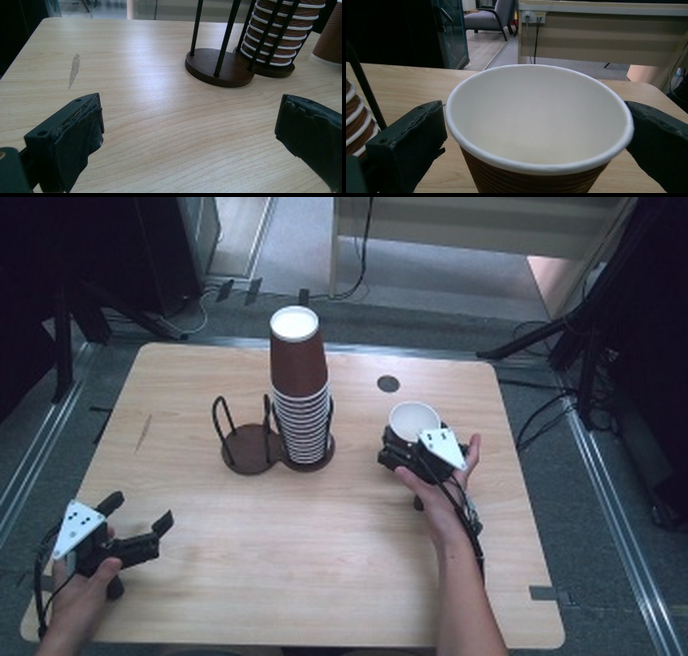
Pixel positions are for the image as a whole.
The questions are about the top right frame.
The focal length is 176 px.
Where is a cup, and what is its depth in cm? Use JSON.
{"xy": [540, 133], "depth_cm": 11.6}
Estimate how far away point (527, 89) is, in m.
0.13
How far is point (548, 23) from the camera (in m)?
1.27
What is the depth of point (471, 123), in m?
0.09
